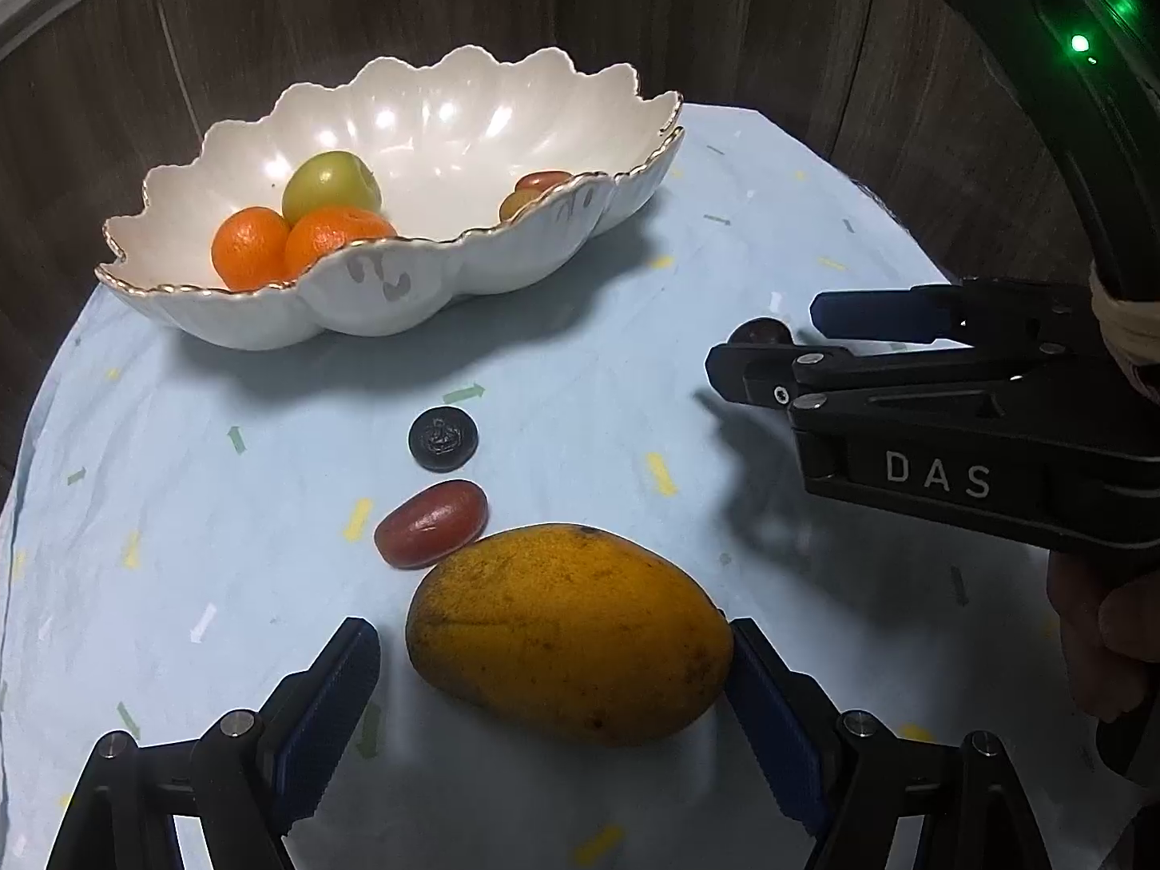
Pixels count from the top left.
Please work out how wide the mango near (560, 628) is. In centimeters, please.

4.6 centimeters

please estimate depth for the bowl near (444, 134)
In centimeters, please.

25.1 centimeters

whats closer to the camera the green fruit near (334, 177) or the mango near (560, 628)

the mango

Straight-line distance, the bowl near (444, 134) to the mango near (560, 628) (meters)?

0.310 meters

